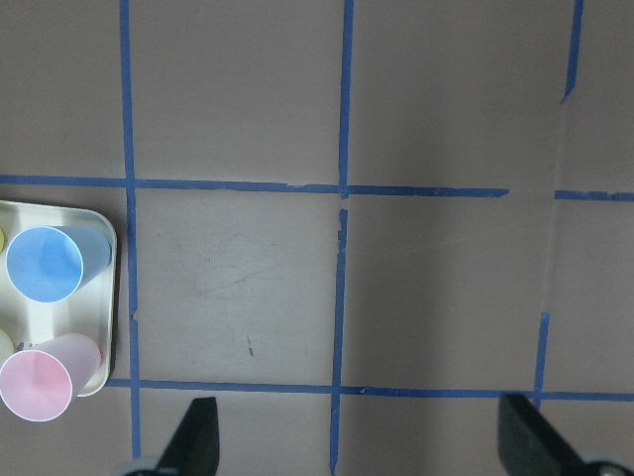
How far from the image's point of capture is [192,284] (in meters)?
0.54

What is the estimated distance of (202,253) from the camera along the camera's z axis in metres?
0.53

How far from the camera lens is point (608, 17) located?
1.608 feet

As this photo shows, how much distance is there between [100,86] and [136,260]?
0.20 meters

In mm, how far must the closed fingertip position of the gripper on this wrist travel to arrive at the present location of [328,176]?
380

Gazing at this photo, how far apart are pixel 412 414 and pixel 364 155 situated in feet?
1.03

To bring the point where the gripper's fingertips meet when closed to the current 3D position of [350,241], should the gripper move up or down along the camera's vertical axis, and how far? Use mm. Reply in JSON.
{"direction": "up", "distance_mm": 56}

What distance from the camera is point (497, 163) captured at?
0.51 m

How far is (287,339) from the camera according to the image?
21.44 inches

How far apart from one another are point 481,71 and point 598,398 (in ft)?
1.34

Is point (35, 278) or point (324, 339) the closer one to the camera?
point (35, 278)

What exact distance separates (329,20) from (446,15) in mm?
125

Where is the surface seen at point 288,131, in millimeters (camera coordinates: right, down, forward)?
(-34, -121, 510)

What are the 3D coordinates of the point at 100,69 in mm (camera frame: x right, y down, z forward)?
(-240, -186, 503)

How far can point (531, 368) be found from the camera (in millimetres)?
547

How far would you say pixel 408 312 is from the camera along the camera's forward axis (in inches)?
21.20

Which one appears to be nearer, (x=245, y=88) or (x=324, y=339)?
(x=245, y=88)

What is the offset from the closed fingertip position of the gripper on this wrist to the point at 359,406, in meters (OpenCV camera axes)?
(0.035, 0.143, 0.395)

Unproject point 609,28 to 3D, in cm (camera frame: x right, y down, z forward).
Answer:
(31.2, -22.8, 49.2)

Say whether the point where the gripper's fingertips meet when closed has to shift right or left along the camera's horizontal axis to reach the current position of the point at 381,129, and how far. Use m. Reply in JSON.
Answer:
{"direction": "right", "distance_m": 0.056}

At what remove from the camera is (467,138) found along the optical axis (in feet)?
1.67

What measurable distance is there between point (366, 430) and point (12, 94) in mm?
562

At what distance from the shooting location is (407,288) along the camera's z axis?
1.754 feet

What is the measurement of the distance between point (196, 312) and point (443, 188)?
1.047 feet
